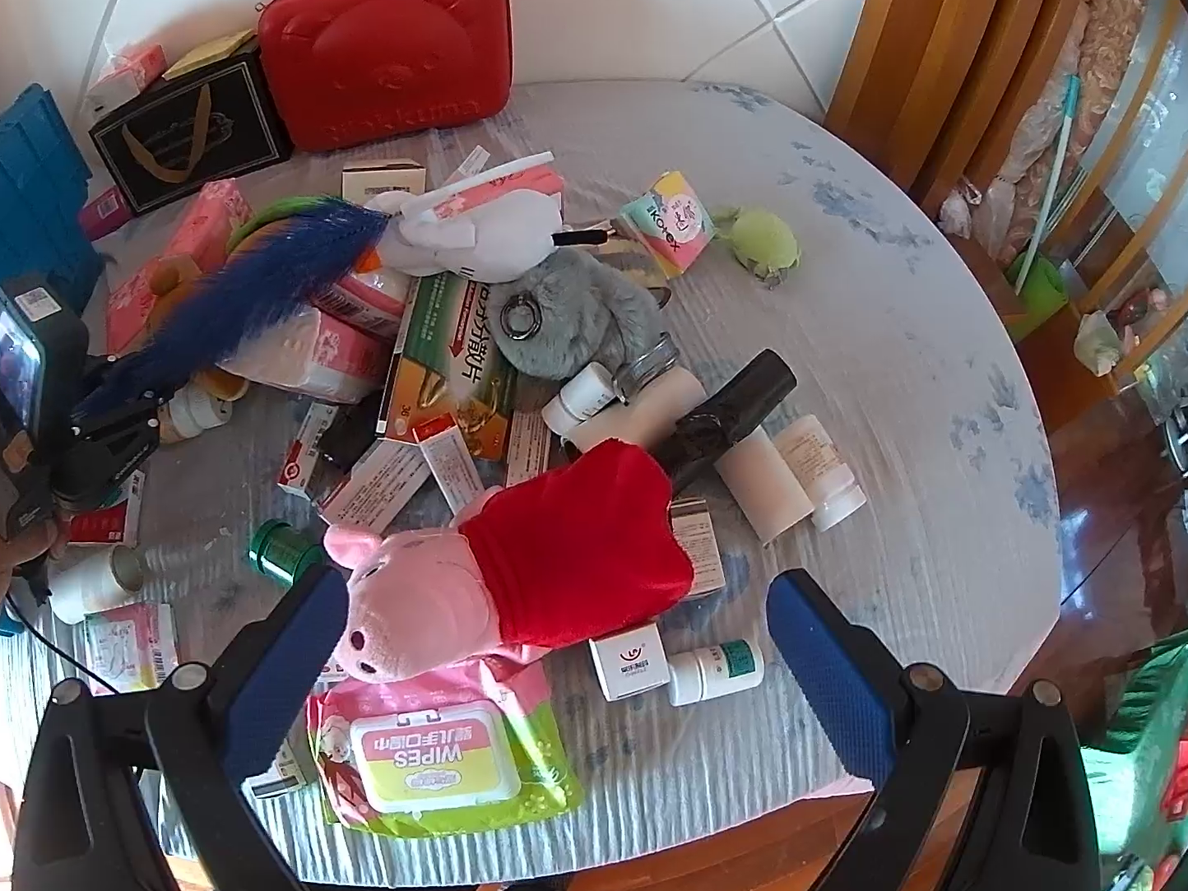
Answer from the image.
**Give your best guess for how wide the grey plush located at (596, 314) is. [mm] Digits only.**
100

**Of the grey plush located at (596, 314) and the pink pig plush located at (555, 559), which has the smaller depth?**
pink pig plush

